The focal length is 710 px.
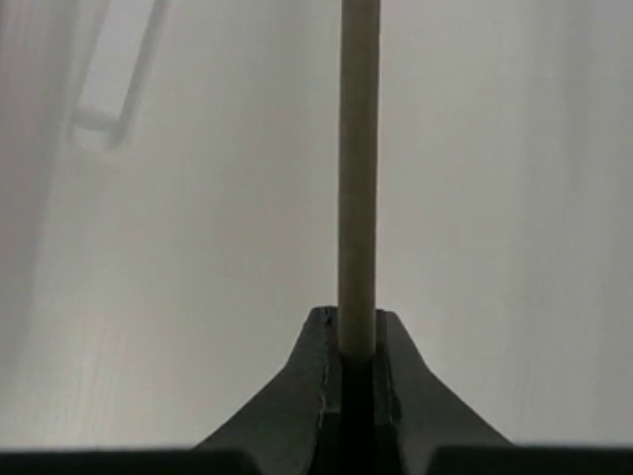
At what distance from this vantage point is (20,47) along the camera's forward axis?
0.48 m

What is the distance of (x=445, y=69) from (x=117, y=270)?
261 millimetres

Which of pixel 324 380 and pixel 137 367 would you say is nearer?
pixel 324 380

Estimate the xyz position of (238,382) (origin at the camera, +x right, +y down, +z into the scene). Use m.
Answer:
(-0.051, 0.095, 0.467)

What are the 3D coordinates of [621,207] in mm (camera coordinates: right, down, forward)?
(214, -21, 480)

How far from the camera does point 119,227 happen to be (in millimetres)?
474

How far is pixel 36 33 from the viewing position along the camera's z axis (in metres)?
0.48

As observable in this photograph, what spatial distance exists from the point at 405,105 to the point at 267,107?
95mm

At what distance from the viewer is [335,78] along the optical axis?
485 mm

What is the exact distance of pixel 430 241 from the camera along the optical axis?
47.6cm

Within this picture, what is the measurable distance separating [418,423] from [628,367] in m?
0.44

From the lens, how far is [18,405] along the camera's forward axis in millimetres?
465

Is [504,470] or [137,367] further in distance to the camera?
[137,367]

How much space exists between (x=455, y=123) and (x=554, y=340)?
6.47 inches

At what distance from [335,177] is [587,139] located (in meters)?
0.18

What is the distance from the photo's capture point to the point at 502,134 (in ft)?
1.59

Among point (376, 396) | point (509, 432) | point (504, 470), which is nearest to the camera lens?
point (504, 470)

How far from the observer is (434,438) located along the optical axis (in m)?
0.08

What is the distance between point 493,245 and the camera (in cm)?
47.7

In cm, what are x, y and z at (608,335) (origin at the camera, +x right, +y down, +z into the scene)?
(20.1, 6.8, 47.2)

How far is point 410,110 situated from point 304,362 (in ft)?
1.30

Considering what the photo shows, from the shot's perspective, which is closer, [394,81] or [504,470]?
[504,470]

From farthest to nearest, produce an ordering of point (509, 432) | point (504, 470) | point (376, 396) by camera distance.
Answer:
1. point (509, 432)
2. point (376, 396)
3. point (504, 470)
